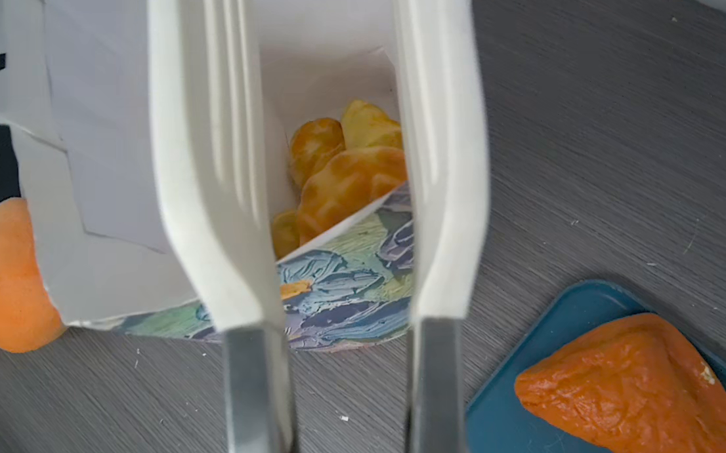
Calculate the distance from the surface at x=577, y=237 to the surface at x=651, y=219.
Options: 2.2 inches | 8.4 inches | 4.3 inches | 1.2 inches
2.2 inches
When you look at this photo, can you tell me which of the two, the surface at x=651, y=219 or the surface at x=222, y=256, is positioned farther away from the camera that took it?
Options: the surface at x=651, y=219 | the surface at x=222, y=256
the surface at x=651, y=219
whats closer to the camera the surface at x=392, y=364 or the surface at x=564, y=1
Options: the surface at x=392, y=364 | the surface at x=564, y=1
the surface at x=392, y=364
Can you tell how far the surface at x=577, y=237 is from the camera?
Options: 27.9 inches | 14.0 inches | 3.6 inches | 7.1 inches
14.0 inches
